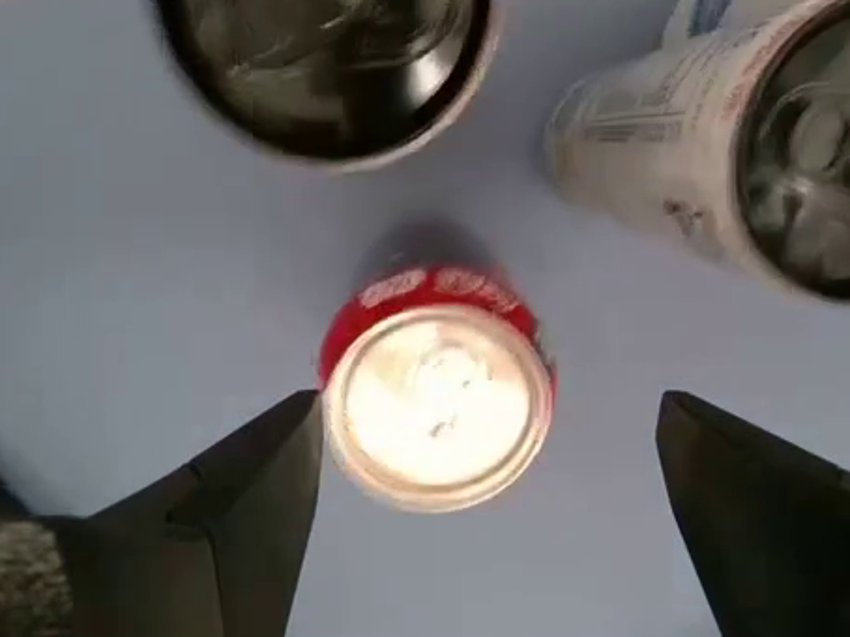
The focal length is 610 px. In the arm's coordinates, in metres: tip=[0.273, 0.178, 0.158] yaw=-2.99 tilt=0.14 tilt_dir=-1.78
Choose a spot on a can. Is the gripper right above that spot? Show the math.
Can: pixel (439, 375)
Going straight down, the gripper lands at: (477, 367)
Error right in the image ~ -0.008 m
Error up in the image ~ -0.002 m
Image right, in the arm's axes = (cos(yaw), sin(yaw)) = (cos(-2.99), sin(-2.99)) = (-0.989, -0.151)
Image up, in the arm's axes = (-sin(yaw), cos(yaw)) = (0.151, -0.989)
Move = error right * image right + error up * image up = -0.008 * (-0.989, -0.151) + (-0.002) * (0.151, -0.989) = (0.008, 0.003) m
Goal = tip + move = (0.273, 0.178) + (0.008, 0.003) = (0.281, 0.181) m
Distance to move = sqrt(0.008**2 + 0.003**2) = 0.009 m
Lined up (within 0.02 m)? 0.009 < 0.02, so yes
